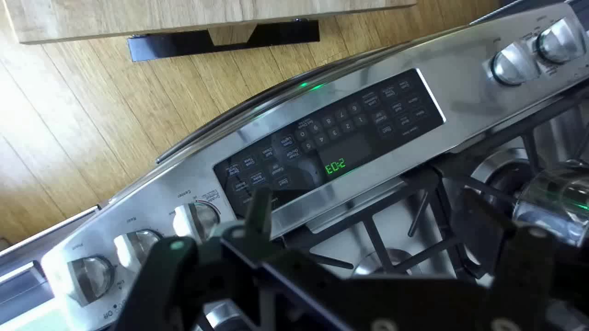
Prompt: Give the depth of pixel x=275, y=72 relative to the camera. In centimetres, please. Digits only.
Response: 136.4

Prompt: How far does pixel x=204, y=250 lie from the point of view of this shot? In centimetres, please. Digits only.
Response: 11.5

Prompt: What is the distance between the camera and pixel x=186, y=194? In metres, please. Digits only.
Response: 0.423

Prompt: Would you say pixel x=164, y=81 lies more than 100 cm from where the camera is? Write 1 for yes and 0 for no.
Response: 1

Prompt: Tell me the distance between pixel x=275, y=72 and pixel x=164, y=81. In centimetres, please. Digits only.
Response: 42.7

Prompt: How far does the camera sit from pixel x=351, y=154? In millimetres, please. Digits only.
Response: 447

